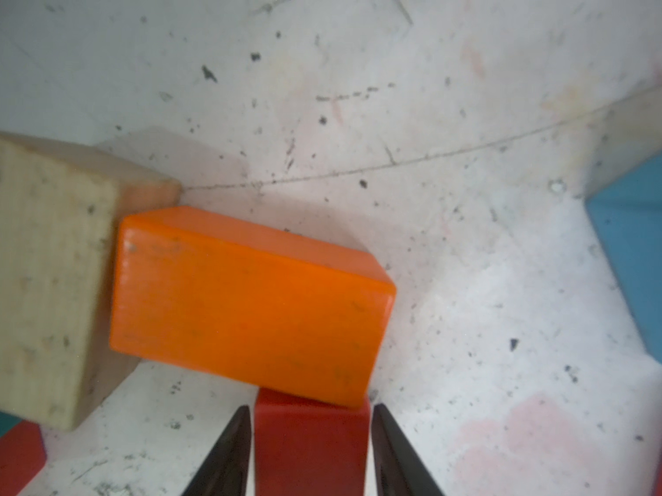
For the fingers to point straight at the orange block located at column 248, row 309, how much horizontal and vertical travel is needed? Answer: 14 mm left / 50 mm up
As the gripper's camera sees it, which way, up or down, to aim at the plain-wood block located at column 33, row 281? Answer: up
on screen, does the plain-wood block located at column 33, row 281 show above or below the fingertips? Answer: above
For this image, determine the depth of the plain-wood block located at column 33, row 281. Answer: 62 mm
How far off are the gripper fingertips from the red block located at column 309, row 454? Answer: 24 mm
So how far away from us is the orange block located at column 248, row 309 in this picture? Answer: 63 mm
